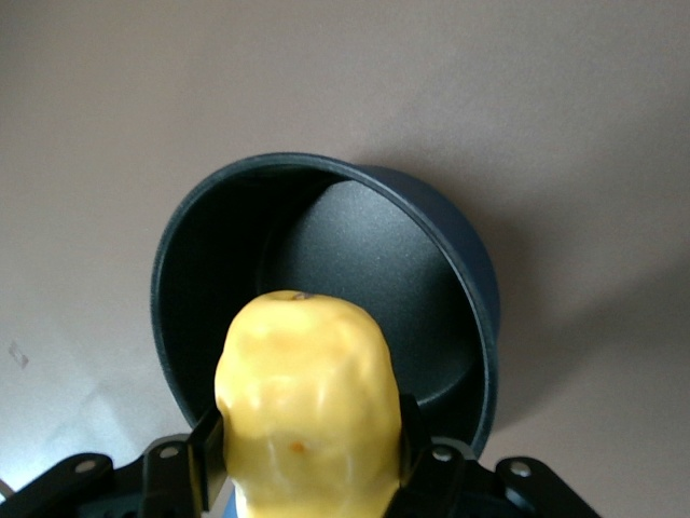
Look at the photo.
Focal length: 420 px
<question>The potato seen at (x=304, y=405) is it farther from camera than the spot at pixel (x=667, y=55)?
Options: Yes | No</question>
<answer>No</answer>
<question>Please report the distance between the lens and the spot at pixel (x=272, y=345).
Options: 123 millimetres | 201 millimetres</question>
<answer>123 millimetres</answer>
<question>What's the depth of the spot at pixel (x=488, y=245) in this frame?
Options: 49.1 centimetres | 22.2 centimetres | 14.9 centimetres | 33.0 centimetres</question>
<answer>22.2 centimetres</answer>
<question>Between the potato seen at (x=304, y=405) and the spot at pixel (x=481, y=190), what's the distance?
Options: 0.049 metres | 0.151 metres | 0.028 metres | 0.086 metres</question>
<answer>0.151 metres</answer>
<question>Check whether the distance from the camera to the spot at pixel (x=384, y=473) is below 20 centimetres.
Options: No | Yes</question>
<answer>Yes</answer>
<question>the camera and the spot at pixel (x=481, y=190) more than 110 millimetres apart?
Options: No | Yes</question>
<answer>Yes</answer>
